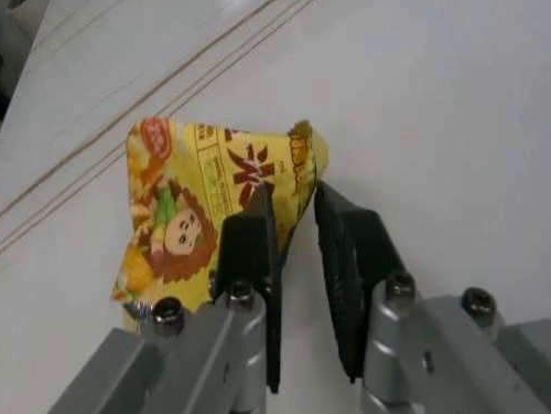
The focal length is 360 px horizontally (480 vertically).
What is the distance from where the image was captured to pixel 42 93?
32.1cm

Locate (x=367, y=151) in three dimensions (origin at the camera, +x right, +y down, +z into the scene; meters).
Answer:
(0.037, -0.017, 0.147)

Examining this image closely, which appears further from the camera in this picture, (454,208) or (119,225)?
(119,225)

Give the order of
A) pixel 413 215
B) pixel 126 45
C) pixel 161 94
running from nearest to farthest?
pixel 413 215
pixel 161 94
pixel 126 45

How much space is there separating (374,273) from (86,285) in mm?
158

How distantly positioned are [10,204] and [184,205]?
0.663ft

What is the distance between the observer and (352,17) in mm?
185

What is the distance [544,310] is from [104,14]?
37.3 cm

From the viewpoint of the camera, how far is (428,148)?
137 mm

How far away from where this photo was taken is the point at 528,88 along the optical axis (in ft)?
0.428

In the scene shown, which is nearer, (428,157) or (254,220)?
(254,220)

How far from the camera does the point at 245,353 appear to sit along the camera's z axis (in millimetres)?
81

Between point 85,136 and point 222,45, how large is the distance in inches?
4.49

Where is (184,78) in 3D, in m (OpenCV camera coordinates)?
(-0.059, -0.062, 0.227)

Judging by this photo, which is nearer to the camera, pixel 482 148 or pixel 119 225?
pixel 482 148

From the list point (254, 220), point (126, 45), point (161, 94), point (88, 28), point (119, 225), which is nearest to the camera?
point (254, 220)

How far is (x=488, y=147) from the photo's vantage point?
0.128 metres

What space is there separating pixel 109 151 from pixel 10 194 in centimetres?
10.5

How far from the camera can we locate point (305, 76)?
181mm

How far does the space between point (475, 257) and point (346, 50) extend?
9.7 cm

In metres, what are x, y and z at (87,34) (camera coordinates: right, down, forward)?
(-0.182, -0.124, 0.332)

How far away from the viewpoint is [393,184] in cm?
13.7

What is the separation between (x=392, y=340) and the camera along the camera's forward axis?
0.270ft
